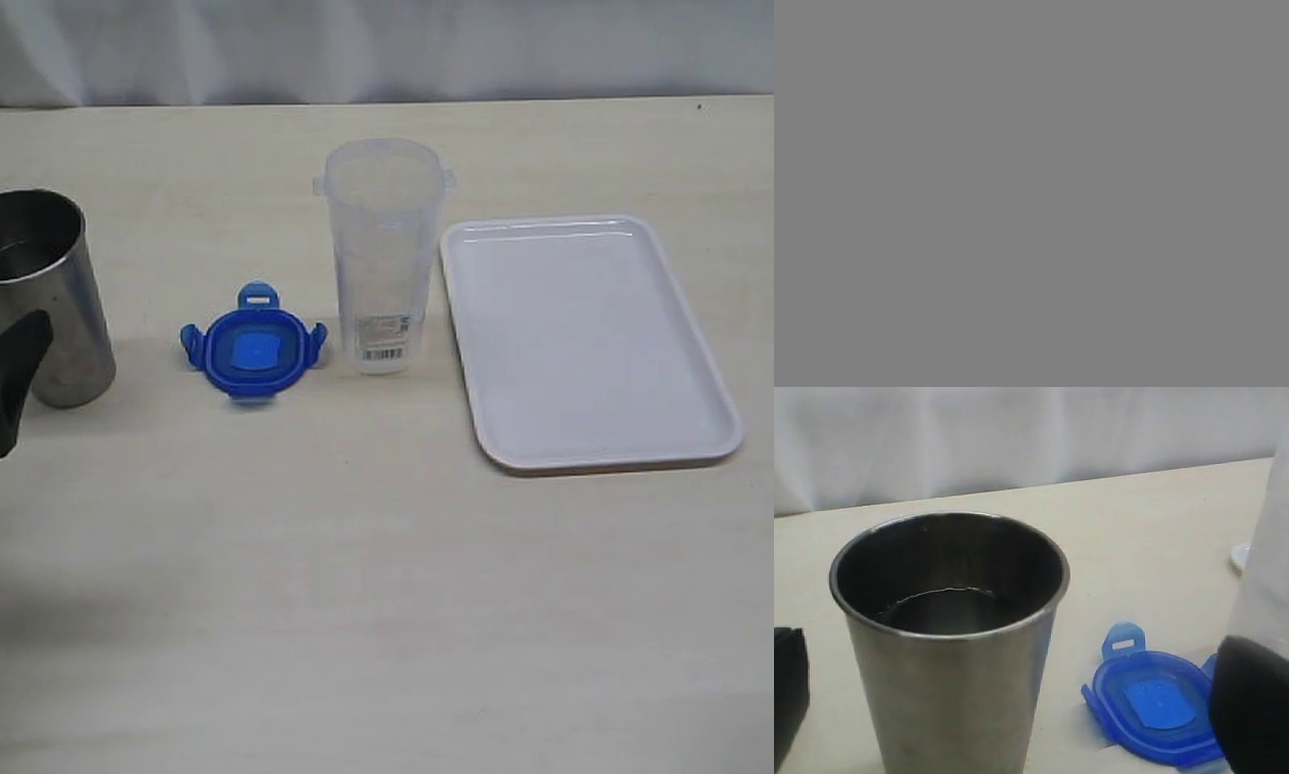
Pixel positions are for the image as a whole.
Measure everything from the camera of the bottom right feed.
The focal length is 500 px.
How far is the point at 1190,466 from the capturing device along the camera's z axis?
0.70 m

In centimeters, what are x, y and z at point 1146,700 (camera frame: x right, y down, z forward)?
(7.3, 7.6, 32.8)

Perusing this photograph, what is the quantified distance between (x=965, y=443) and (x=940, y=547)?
355 millimetres

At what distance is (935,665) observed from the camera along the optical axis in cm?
16.0

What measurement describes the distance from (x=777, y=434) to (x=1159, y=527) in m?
0.39

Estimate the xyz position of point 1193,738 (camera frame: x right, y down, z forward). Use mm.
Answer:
(94, 92, 304)

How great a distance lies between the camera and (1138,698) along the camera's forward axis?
32.9cm

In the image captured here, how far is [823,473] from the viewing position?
0.52m

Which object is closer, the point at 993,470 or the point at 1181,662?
the point at 1181,662

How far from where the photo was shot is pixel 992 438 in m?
0.56

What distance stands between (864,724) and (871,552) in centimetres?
14.1

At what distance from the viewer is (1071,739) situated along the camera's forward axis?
0.30m

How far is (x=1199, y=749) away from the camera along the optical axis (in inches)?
11.69

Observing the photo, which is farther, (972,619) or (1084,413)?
(1084,413)

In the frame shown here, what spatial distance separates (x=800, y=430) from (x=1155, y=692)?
1.324 ft

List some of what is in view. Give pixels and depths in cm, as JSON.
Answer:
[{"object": "lid", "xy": [1156, 705], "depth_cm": 32.5}]

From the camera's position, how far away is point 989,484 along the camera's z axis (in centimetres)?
59.5

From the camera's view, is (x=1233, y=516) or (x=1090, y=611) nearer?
(x=1090, y=611)
